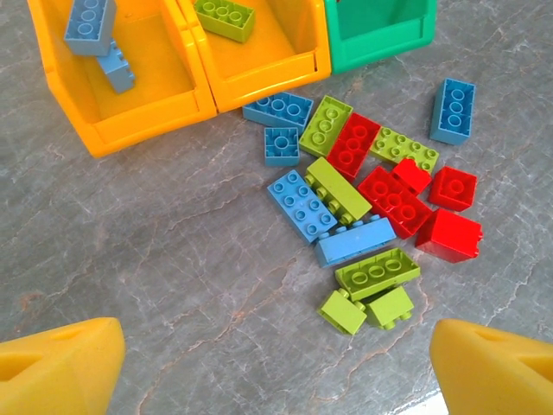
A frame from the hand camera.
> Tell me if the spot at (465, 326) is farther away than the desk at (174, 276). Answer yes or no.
no
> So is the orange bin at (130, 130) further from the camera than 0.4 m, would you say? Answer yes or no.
no
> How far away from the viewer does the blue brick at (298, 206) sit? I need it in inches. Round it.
12 in
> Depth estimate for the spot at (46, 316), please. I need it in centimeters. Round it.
28 cm
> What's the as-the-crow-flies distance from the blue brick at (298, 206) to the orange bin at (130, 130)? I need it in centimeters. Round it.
16 cm
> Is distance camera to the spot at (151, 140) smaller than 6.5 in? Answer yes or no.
no
